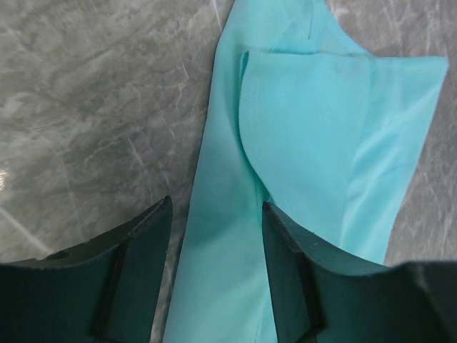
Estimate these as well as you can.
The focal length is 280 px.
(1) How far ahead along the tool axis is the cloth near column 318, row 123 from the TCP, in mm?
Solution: ~82 mm
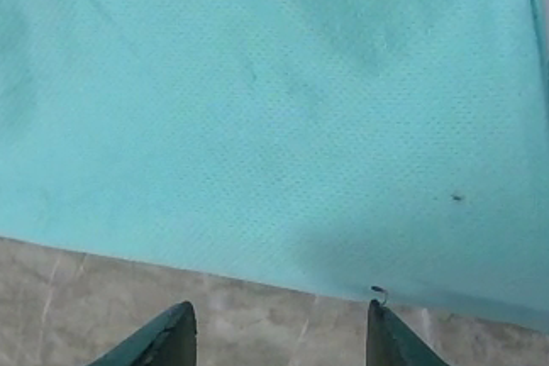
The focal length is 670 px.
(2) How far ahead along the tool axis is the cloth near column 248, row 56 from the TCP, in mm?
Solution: ~67 mm
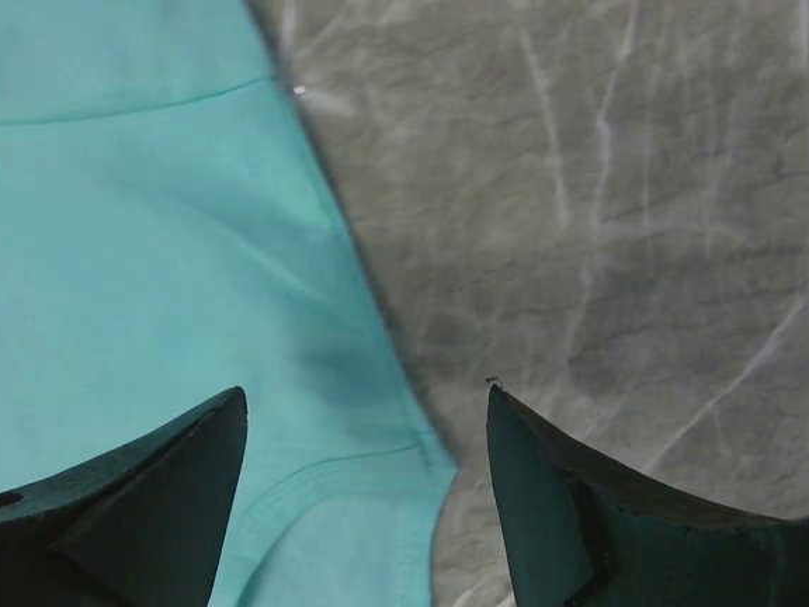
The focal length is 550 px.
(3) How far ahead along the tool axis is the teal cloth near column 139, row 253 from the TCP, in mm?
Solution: ~49 mm
